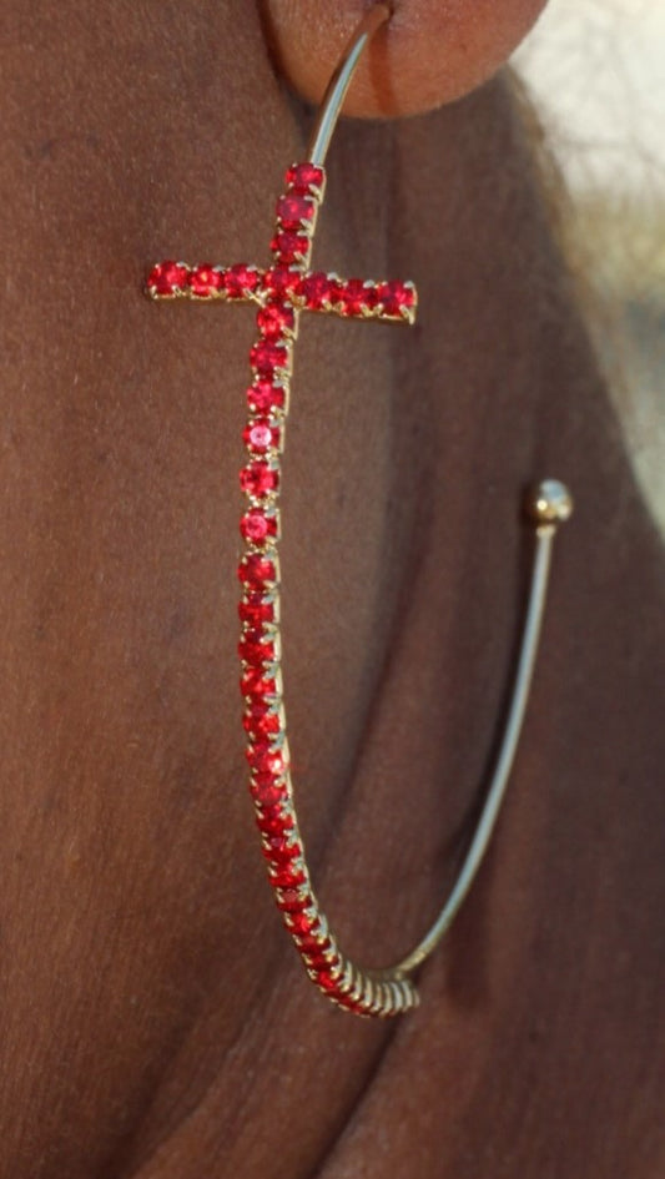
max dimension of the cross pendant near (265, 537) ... 56mm
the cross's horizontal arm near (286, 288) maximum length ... 18mm
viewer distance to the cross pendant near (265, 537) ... 153mm
